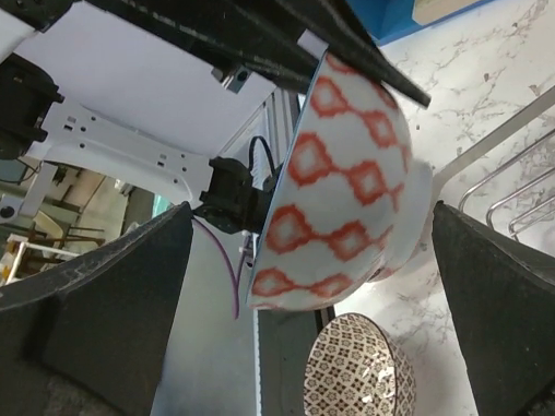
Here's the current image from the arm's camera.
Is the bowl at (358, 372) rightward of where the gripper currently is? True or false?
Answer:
true
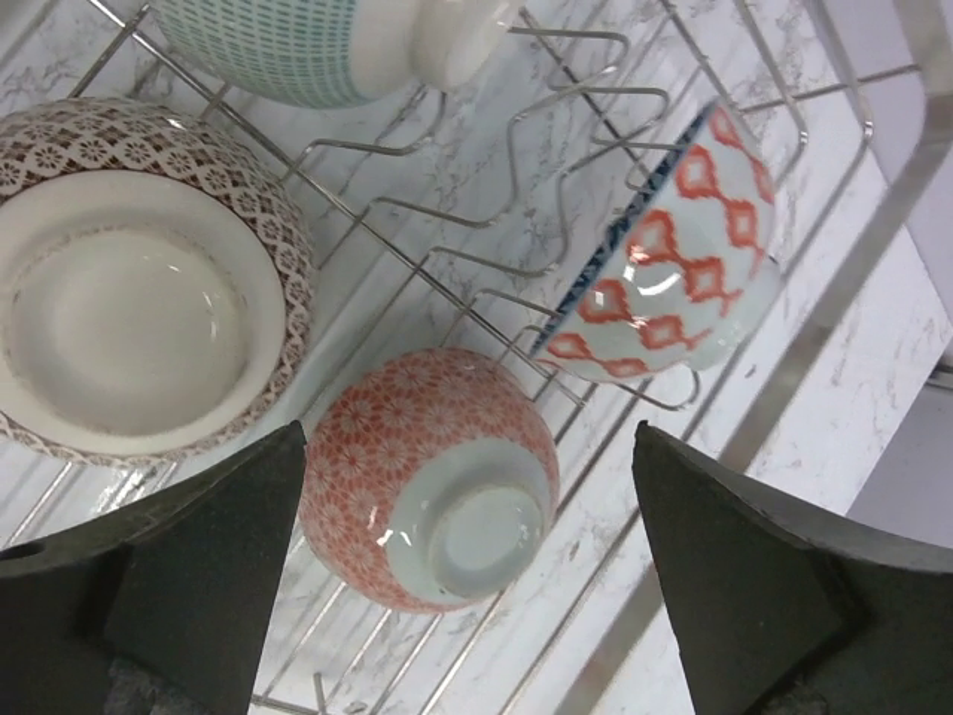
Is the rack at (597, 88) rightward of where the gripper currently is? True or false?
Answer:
true
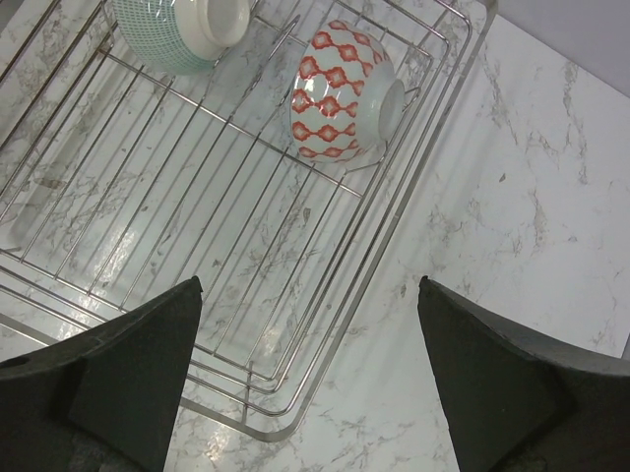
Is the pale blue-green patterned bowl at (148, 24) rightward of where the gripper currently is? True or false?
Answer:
false
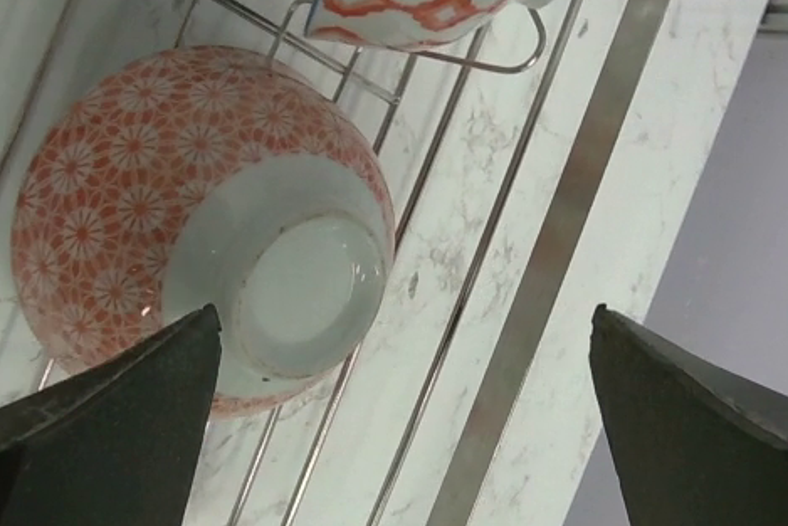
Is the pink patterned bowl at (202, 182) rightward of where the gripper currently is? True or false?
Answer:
false
